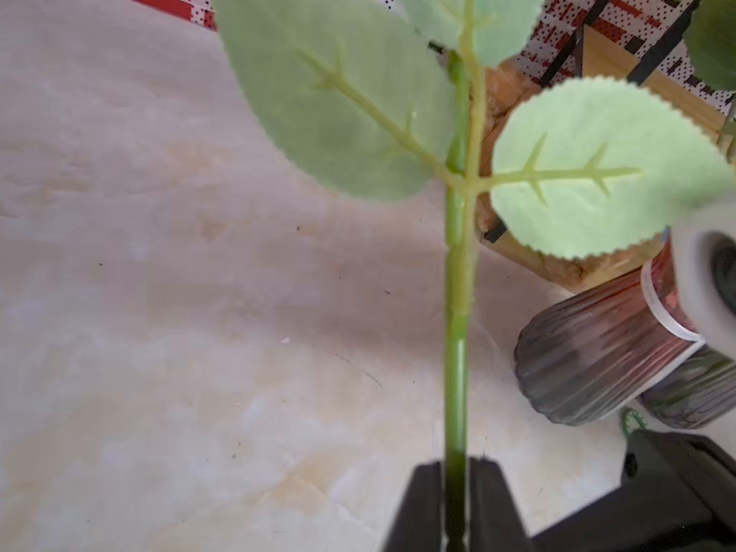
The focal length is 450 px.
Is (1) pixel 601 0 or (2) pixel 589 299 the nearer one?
(2) pixel 589 299

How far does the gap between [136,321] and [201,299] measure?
1.70 inches

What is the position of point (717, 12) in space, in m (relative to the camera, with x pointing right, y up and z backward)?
(0.164, 0.116, -0.178)

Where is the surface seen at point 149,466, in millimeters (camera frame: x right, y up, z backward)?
(-133, -110, -330)

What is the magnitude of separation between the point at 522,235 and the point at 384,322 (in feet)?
1.097

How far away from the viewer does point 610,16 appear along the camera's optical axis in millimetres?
473

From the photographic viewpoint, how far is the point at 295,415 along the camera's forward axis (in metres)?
0.366

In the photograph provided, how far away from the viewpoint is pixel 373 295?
1.409ft

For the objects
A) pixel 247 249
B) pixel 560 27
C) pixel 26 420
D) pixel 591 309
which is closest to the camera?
pixel 26 420

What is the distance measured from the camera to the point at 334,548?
33.5 cm

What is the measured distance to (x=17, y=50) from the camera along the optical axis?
0.438 meters

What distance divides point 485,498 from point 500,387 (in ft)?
1.191

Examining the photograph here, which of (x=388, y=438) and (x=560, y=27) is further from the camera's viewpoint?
(x=560, y=27)

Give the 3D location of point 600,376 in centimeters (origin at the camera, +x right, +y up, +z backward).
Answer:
(19.2, -7.8, -35.2)

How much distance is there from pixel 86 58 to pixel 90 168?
4.78 inches

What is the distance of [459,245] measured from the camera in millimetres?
88

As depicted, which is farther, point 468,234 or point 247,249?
point 247,249

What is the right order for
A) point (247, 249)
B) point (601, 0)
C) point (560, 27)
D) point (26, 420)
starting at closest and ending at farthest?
point (26, 420)
point (247, 249)
point (601, 0)
point (560, 27)

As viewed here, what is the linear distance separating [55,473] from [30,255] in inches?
5.58

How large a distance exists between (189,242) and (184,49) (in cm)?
22.0

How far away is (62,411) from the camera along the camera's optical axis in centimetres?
33.2

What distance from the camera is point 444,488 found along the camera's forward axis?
0.295 ft

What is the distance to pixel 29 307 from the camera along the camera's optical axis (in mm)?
353
